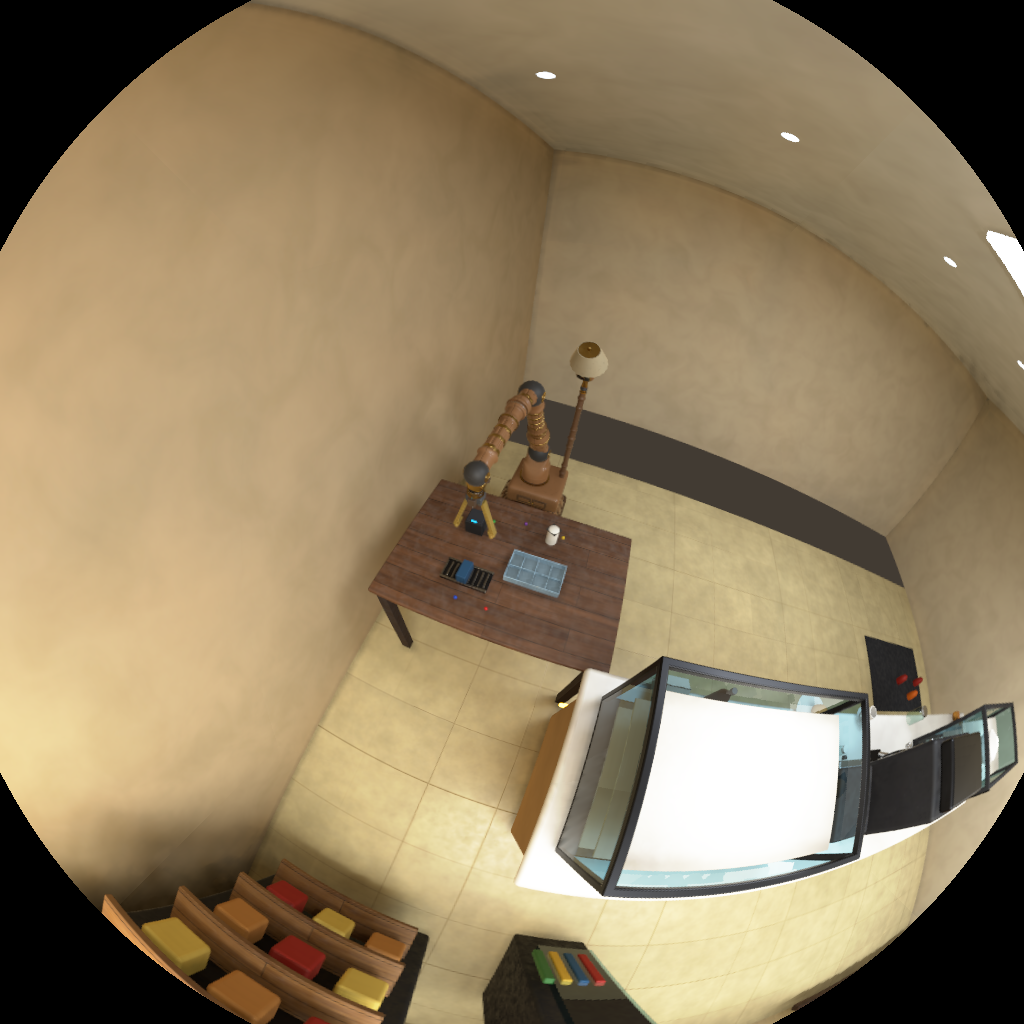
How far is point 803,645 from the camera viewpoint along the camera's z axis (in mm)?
2324

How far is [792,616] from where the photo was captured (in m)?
2.54

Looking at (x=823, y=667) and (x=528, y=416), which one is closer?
(x=528, y=416)

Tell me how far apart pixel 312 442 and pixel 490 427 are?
8.469ft

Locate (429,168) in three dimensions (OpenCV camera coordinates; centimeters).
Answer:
(-39.8, -165.7, 104.6)

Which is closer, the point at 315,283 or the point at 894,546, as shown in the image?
the point at 315,283

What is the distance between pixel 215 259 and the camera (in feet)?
1.64

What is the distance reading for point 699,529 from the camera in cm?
318.5

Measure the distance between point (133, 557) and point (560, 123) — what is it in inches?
134.26

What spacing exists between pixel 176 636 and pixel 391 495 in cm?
147.7

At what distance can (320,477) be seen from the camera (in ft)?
4.41

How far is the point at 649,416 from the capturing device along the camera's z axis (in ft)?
13.61

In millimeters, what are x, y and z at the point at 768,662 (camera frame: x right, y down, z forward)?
(2231, 1309, 2232)

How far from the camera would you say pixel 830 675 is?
208.7 centimetres

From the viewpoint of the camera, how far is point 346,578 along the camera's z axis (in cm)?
177.7

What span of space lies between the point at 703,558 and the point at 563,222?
377.5cm

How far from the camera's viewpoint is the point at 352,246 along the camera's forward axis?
37.69 inches

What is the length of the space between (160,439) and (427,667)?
2.01 metres

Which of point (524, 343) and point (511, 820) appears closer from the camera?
point (511, 820)

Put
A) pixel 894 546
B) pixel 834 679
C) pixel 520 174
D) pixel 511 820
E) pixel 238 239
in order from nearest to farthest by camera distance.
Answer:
pixel 238 239
pixel 511 820
pixel 520 174
pixel 834 679
pixel 894 546

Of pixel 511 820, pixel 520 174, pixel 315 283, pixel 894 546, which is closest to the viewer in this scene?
pixel 315 283

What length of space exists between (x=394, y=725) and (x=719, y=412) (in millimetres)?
4668

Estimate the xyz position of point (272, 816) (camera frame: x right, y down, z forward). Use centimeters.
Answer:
(-152.0, 193.3, 119.4)
